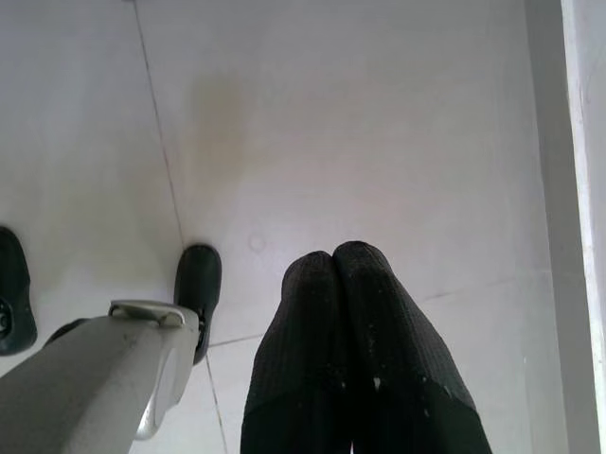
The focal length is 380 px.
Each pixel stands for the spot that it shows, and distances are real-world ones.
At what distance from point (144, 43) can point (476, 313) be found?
0.72 m

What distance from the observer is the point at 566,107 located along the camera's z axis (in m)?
0.63

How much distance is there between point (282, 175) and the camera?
0.63 metres

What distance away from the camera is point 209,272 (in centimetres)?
59.6

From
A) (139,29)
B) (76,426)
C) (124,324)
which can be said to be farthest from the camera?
(139,29)

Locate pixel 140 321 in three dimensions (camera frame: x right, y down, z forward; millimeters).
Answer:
(-123, 71, 290)

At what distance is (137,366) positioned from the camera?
0.733ft

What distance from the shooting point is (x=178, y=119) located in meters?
0.60

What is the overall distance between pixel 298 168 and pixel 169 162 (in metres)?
0.20

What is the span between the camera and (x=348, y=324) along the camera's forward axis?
0.07 meters

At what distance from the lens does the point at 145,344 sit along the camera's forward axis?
0.25 m

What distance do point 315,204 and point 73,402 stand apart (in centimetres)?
50.9

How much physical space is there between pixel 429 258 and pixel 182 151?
45.8cm

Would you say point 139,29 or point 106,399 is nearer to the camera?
point 106,399

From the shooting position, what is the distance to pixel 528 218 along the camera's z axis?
71.6cm

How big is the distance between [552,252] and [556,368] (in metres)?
0.23

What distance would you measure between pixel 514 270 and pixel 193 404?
24.12 inches

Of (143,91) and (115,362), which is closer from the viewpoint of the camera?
(115,362)

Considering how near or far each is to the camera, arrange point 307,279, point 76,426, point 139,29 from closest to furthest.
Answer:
point 307,279, point 76,426, point 139,29

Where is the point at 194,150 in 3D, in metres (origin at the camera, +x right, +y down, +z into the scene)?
(-0.175, -0.119, 0.612)

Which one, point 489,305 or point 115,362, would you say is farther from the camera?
point 489,305

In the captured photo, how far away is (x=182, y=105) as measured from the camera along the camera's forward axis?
60.3cm

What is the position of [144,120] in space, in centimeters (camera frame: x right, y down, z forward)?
(-24.8, -16.3, 59.7)
